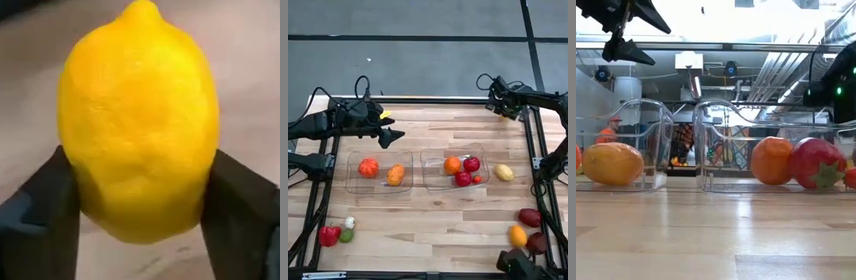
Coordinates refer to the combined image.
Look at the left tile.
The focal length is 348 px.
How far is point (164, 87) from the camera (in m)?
0.082
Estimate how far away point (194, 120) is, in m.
0.082
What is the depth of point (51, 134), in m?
0.149
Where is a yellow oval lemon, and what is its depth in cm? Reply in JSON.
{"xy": [138, 122], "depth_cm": 8.2}
